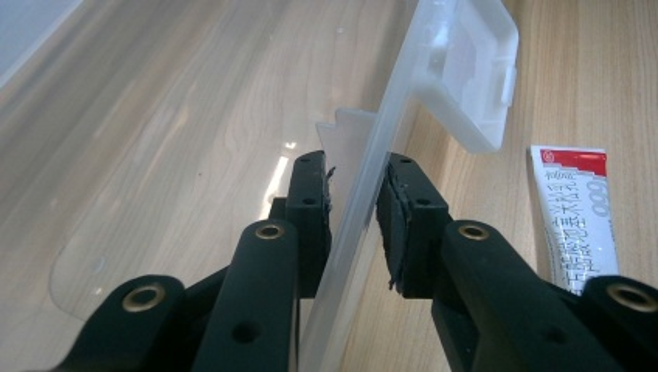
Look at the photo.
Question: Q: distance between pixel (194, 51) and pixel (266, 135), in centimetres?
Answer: roughly 10.5 centimetres

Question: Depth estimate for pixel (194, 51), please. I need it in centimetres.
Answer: Roughly 25.7 centimetres.

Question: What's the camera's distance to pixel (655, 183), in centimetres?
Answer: 16.9 centimetres.

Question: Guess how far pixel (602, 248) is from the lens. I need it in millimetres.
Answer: 146 millimetres, roughly.

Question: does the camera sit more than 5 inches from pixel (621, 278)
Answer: No.

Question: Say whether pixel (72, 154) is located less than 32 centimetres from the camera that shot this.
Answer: Yes.

